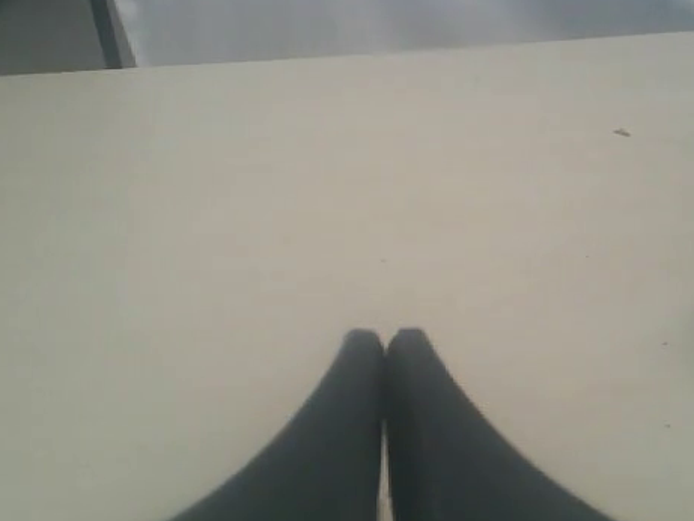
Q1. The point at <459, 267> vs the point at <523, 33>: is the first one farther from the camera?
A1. no

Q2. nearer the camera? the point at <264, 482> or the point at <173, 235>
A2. point at <264, 482>

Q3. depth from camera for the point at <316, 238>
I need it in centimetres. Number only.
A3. 44.1

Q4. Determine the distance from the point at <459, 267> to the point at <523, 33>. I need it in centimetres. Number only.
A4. 48.6

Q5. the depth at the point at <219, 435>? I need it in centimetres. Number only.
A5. 33.0

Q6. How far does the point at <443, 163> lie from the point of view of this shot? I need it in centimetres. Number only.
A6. 50.6

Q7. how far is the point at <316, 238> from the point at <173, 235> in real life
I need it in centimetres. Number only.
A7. 8.5

